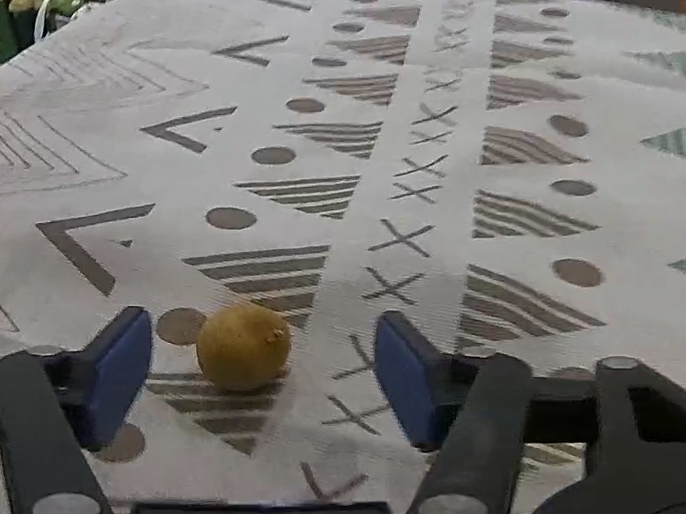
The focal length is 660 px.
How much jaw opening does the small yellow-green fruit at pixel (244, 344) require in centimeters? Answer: around 2.7 centimeters
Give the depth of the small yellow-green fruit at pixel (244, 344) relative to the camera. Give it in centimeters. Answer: around 18.1 centimeters
